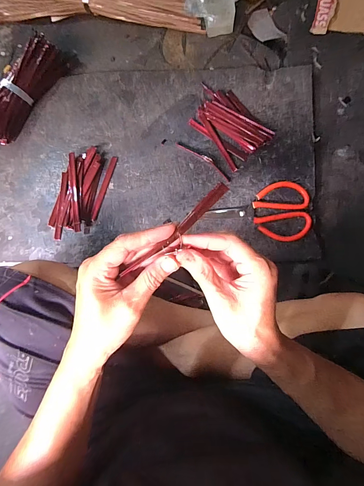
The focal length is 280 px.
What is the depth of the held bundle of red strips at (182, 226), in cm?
27.0
